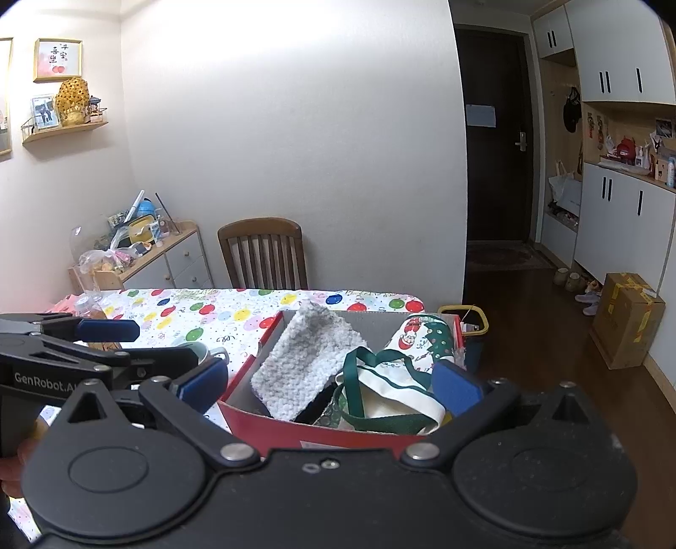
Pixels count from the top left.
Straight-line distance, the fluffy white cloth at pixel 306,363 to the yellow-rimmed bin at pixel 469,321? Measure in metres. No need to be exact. distance from the fluffy white cloth at pixel 306,363 to the yellow-rimmed bin at pixel 469,321 is roughly 1.24 metres
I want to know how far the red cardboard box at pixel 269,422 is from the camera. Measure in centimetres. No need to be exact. The camera is separated from the red cardboard box at pixel 269,422 by 30 centimetres.
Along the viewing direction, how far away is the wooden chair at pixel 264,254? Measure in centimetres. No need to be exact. In camera coordinates, the wooden chair at pixel 264,254 has a depth of 148 centimetres.
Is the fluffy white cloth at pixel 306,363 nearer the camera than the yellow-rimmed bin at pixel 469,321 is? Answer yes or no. Yes.
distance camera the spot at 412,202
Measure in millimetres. The camera is separated from the spot at 412,202 by 1285 millimetres.
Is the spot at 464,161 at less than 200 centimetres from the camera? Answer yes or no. Yes.
